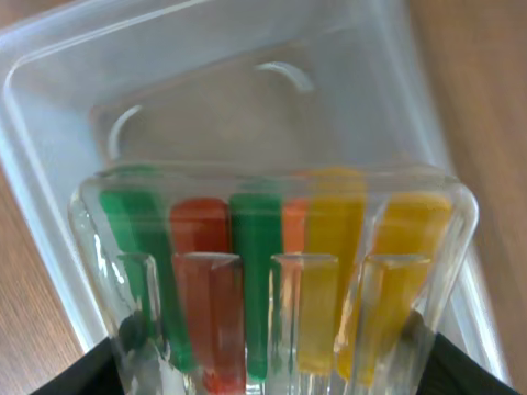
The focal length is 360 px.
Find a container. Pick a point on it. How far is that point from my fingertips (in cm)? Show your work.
Where the fingertips would meet: pixel (265, 326), depth ≈ 9.5 cm
Container: pixel (260, 86), depth ≈ 26.2 cm
Ahead = object depth - fingertip depth = 26.2 - 9.5 = 16.7 cm
Right of the fingertips ≈ -0.3 cm
Down from the fingertips ≈ -11.6 cm
Total distance = sqrt(ahead^2 + right^2 + down^2) = sqrt(16.7^2 + (-0.3)^2 + (-11.6)^2) = 20.3 cm
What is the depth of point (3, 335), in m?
0.245
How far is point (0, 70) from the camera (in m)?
0.236
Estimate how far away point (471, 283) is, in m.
0.295
